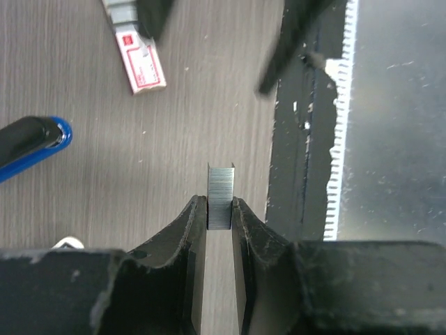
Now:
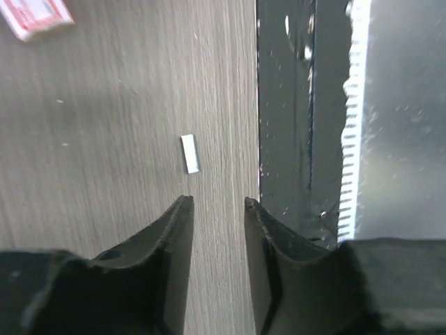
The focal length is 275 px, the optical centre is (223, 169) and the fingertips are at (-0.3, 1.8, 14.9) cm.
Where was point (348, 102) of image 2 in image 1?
[333, 162]
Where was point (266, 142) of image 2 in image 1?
[274, 182]
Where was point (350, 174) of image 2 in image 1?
[332, 215]
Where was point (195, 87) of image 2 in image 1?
[231, 137]
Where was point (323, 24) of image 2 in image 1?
[318, 109]
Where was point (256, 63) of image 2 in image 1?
[273, 127]
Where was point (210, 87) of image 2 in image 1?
[240, 138]
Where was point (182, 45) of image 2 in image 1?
[227, 109]
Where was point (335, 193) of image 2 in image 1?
[320, 229]
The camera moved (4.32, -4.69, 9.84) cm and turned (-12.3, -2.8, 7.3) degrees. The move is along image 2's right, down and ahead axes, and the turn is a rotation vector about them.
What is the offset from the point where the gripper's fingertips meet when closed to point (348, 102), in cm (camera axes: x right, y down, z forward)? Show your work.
Match in image 1: (333, 162)
Lens distortion: small, but the point shifts too little to triangulate reliably
Depth ≈ 29.7 cm
Right of the camera ≈ 13.7 cm
Down from the camera ≈ -7.3 cm
From the fingertips = (right, down, depth) - fingertips = (13.7, -7.3, 29.7) - (-0.3, 1.8, 14.9) = (14.0, -9.1, 14.8) cm
Would closing now pinch that exact spot? no
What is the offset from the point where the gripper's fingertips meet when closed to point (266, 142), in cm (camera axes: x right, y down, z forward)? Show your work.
Match in image 1: (274, 182)
Lens distortion: small
Without the rotation = (274, 182) rotated by (12.3, 2.8, -7.3) degrees = (286, 115)
Disparity in y = 115 - 142 = -27 px
Pixels from centre = 115 - 169 = -54 px
Depth = (focal length * move down - pixels from centre * move ahead) / disparity = (275 * (-4.69) - (-54) * 9.84) / (-27) = (-1289.75 - (-531.36)) / (-27) = -758.39 / (-27) = 28.1 cm
Right of the camera = (x - centre x) * depth / focal length = (266 - 223) * 28.1 / 275 = 4.4 cm
Down from the camera = (y - centre y) * depth / focal length = (142 - 169) * 28.1 / 275 = -2.8 cm
From the fingertips = (right, down, depth) - fingertips = (4.4, -2.8, 28.1) - (-0.3, 1.8, 14.9) = (4.7, -4.6, 13.2) cm
Would closing now pinch that exact spot? no
